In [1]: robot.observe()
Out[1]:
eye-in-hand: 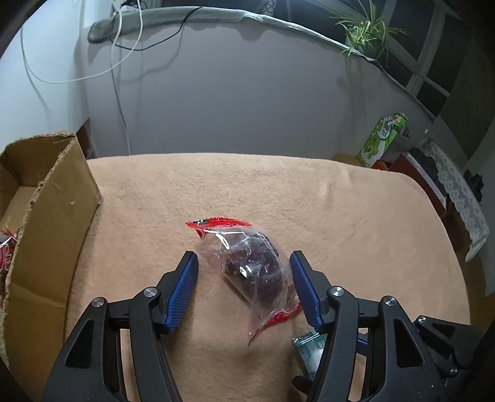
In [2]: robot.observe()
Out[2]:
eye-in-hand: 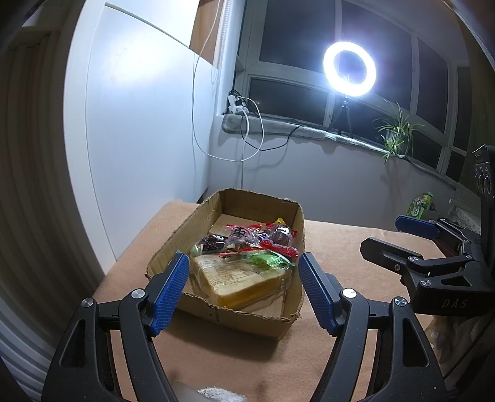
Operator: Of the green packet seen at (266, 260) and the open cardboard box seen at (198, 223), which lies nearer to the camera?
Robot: the green packet
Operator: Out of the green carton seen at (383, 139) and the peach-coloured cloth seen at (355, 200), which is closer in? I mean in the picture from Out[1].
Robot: the peach-coloured cloth
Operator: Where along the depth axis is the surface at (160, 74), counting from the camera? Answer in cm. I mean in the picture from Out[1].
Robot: 39.4 cm
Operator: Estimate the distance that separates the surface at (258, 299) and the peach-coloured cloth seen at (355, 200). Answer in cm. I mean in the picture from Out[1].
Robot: 16.4 cm
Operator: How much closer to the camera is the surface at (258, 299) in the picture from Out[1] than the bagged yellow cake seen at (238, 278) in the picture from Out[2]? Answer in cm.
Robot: 11.3 cm
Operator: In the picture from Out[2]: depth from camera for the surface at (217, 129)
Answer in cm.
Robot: 72.8 cm
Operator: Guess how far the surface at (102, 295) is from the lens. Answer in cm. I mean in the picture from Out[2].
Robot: 18.9 cm
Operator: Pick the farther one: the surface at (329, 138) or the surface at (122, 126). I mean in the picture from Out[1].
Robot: the surface at (329, 138)
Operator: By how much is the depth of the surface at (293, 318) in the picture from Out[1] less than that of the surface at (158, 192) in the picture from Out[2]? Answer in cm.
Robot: 28.5 cm
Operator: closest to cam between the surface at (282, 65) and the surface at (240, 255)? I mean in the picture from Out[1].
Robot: the surface at (240, 255)
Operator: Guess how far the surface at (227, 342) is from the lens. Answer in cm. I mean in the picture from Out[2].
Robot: 17.3 cm
